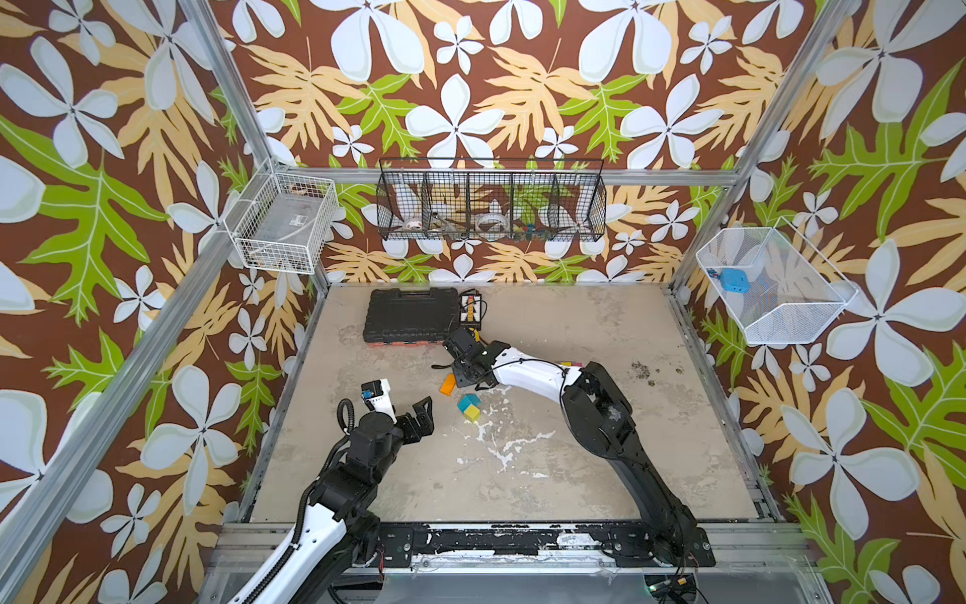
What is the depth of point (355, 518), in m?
0.583
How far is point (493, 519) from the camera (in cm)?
79.1
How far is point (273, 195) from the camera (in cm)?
92.3
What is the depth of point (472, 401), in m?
0.941
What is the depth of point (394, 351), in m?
1.060
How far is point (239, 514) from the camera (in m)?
0.839
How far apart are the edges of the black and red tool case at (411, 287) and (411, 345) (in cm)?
21.4
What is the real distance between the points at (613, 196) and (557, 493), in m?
0.778
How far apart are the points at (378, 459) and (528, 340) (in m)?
0.589
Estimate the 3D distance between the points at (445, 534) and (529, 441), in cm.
27.8
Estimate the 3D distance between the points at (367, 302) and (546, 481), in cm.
70.1
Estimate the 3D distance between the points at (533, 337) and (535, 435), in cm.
29.7
